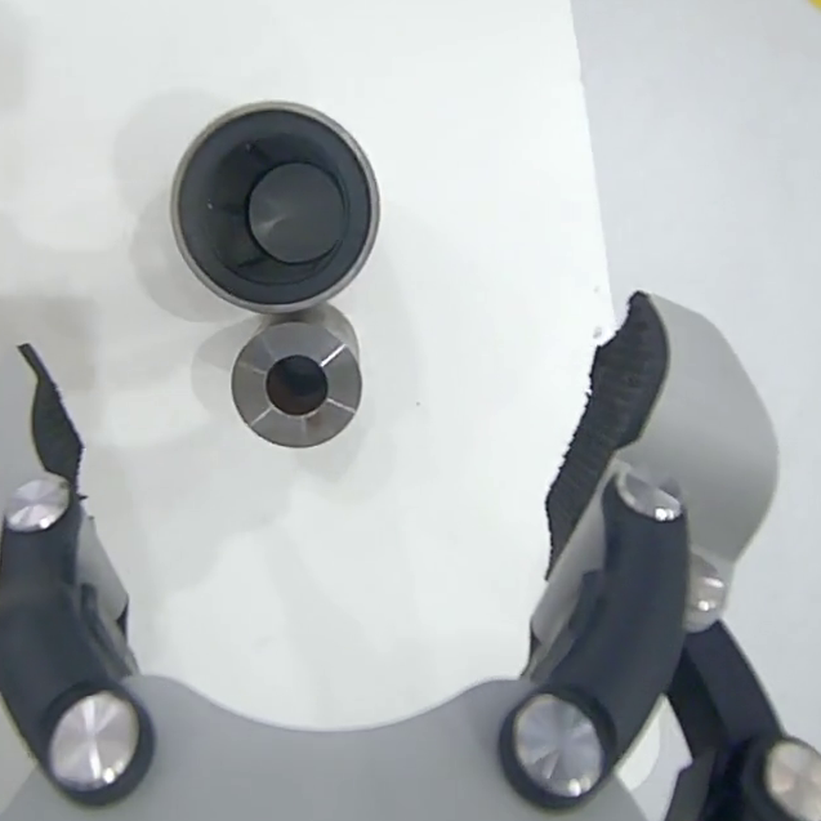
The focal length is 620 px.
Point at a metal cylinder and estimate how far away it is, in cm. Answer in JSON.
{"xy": [298, 375], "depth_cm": 18.4}
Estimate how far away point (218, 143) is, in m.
0.15
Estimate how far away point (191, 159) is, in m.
0.15
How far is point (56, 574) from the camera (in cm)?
7.8
